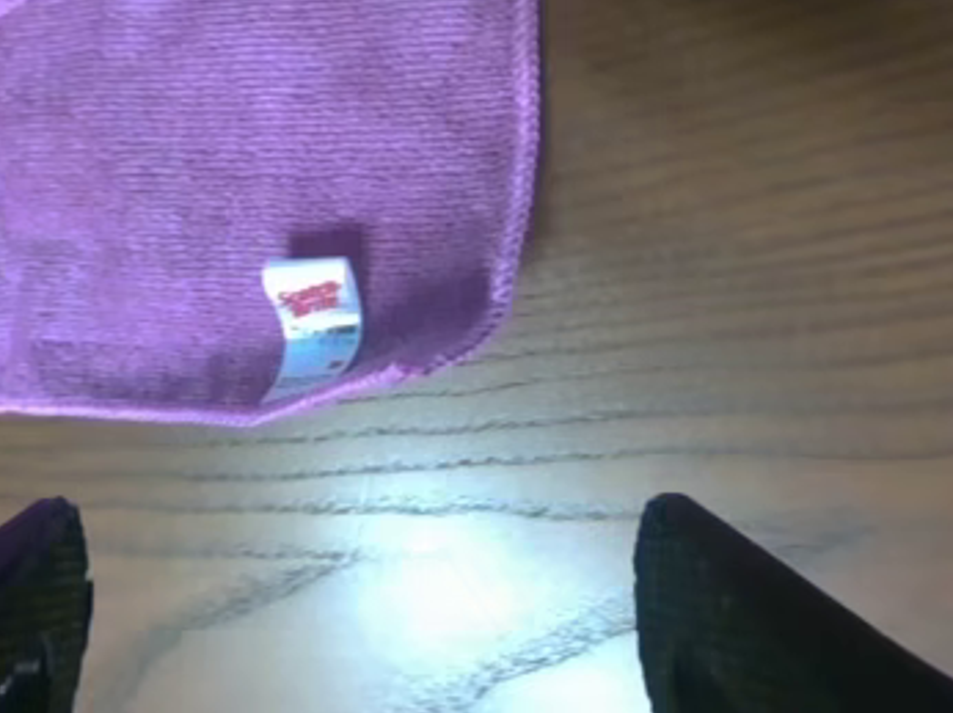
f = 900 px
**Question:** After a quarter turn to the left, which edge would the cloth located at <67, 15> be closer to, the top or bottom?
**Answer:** bottom

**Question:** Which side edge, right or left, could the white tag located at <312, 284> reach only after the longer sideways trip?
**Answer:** right

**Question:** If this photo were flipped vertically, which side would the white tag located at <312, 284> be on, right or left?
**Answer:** left

